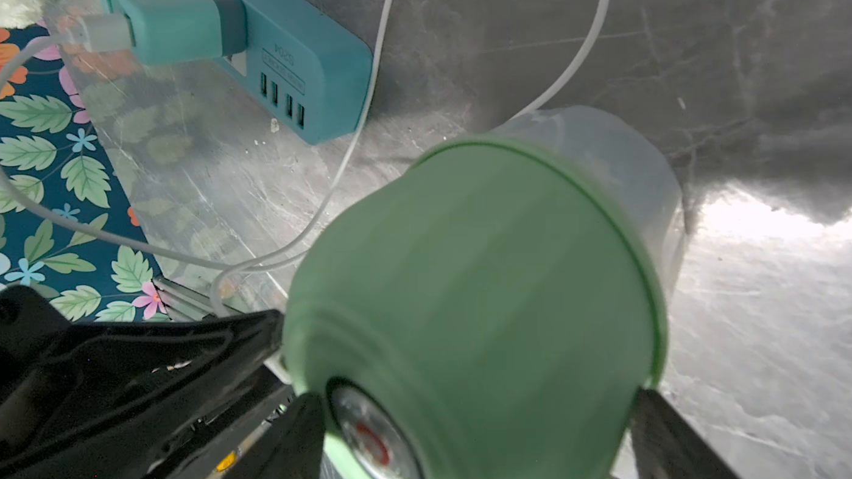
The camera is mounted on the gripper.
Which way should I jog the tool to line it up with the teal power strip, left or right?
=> left
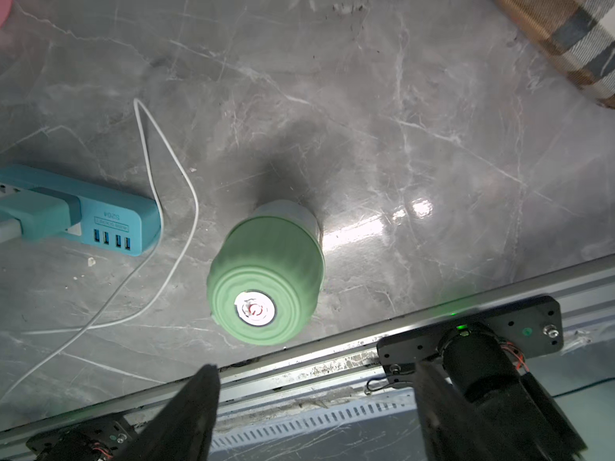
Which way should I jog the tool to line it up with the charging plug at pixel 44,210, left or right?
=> left
